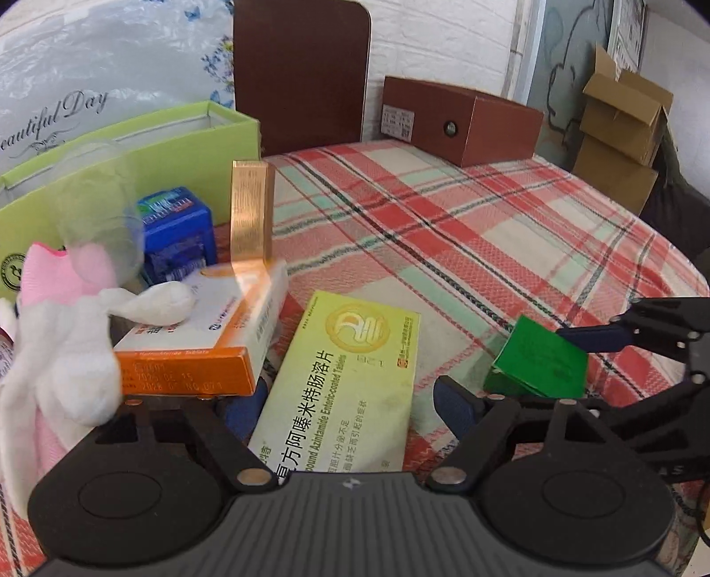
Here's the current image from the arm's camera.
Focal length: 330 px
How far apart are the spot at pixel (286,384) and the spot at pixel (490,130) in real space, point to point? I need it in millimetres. My estimate is 467 mm.
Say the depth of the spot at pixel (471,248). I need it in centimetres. Roughly 29.3 cm from the viewpoint.
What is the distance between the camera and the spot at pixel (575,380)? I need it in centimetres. Its depth is about 15.9 cm.
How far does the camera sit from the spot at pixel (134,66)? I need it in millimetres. I'd estimate 229 mm.
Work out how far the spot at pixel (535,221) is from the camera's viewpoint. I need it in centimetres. About 35.6 cm from the camera.
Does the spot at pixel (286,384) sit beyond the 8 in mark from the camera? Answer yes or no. no
